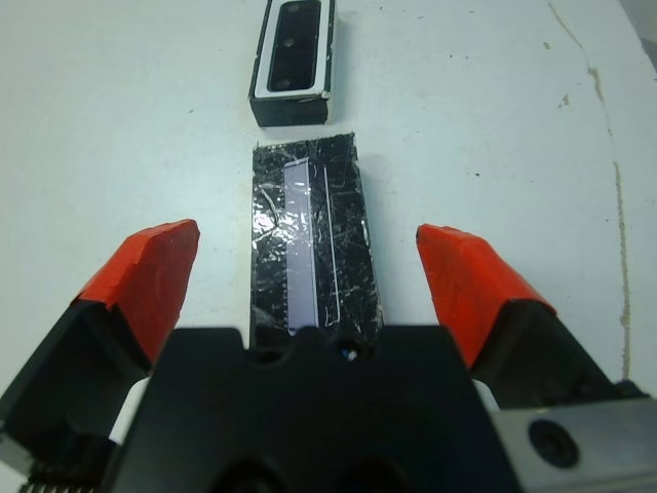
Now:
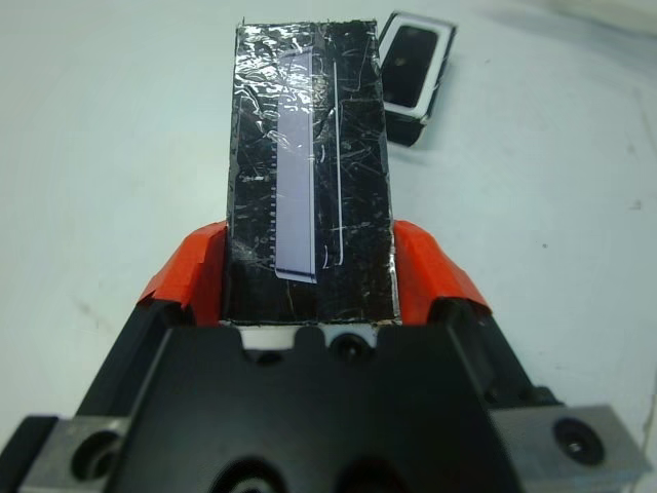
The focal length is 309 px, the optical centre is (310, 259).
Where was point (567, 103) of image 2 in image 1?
[470, 21]
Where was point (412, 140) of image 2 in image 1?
[323, 116]
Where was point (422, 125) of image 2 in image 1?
[325, 99]
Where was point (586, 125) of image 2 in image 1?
[495, 37]
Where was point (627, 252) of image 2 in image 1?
[564, 152]
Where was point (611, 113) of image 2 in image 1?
[518, 15]
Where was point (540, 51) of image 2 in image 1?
out of view
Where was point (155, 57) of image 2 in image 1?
[65, 121]
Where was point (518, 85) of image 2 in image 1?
[417, 21]
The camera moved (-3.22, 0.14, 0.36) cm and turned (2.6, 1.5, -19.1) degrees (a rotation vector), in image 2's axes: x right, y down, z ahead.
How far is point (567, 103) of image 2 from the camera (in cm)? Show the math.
In image 1: (470, 21)
Lens distortion: small
With the camera's turn undone = (470, 21) rotated by (-2.6, -1.5, 19.1) degrees = (519, 106)
Parallax in x = 519 - 567 = -48 px
Pixels from centre = 519 - 310 = 209 px
Depth = (focal length × move right - pixels from centre × move ahead) / parallax = (309 × (-3.22) - 209 × 0.36) / (-48) = (-994.98 - 75.24) / (-48) = -1070.22 / (-48) = 22.3 cm
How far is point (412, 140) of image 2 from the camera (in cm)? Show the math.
In image 1: (323, 116)
Lens distortion: small
With the camera's turn undone = (323, 116) rotated by (-2.6, -1.5, 19.1) degrees = (358, 143)
Parallax in x = 358 - 412 = -54 px
Pixels from centre = 358 - 310 = 48 px
Depth = (focal length × move right - pixels from centre × move ahead) / parallax = (309 × (-3.22) - 48 × 0.36) / (-54) = (-994.98 - 17.28) / (-54) = -1012.26 / (-54) = 18.7 cm
